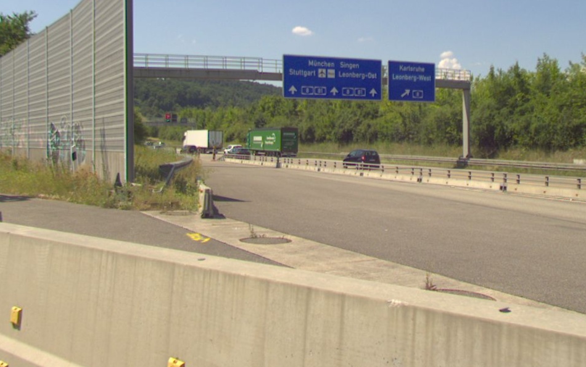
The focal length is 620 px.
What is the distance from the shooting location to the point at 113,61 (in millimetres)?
16905

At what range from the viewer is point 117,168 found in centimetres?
1679

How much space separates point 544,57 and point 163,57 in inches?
1378

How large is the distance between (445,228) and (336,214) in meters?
2.83

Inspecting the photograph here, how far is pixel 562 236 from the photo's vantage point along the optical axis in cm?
1050

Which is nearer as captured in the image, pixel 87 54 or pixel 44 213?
pixel 44 213

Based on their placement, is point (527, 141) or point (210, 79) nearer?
point (210, 79)

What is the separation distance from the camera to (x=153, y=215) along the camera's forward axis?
12408 mm

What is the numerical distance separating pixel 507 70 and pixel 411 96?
1164 cm

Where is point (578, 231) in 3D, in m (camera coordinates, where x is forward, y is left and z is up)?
(11.49, -5.42, -0.88)

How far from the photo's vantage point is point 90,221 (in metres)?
11.8

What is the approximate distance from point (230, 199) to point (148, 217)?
16.5 ft

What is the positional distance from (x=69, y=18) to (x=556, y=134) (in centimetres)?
4153

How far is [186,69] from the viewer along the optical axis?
4703cm

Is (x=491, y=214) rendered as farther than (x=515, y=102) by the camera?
No

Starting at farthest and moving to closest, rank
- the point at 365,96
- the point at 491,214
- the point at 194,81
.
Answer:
the point at 365,96, the point at 194,81, the point at 491,214

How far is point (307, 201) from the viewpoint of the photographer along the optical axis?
55.9 feet

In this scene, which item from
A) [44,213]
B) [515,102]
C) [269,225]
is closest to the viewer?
[269,225]

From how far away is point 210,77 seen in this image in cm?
4793

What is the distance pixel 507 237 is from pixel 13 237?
310 inches

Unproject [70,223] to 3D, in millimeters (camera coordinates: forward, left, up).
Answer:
(11449, 4015, -680)

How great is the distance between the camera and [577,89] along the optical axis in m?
51.8

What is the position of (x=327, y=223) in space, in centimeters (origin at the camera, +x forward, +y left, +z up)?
(1157, -65, -73)
